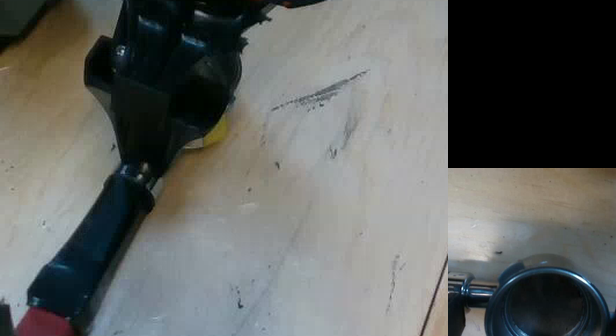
Now determine: the spot at pixel [210, 274] or the tiny silver screw at [120, 51], which is farther from the camera? Reply in plain English.
Answer: Farther: the spot at pixel [210, 274]
The spot at pixel [106, 233] is how far from the camera in centimetres? Reply in plain English.
Answer: 31.4 cm from the camera.
depth of the spot at pixel [333, 270]
In centimetres, please. Reply in plain English.
Answer: Roughly 33.5 cm.
Give me the depth of the spot at pixel [74, 280]. In centimetres, please. Reply in plain English.
Answer: The depth is 30.1 cm.
The spot at pixel [18, 335] vs the spot at pixel [330, 97]: is the first one nearer the camera?
Answer: yes
How far is the spot at pixel [198, 156] from me, looking through this camera in centimetres? Reply in plain English.
Answer: Close to 36.1 cm.
How far apart, point to point, are the tiny silver screw at [120, 51] and the spot at pixel [210, 274] in centimetres? Reply in plain English.
Answer: Straight line: 11.7 cm.
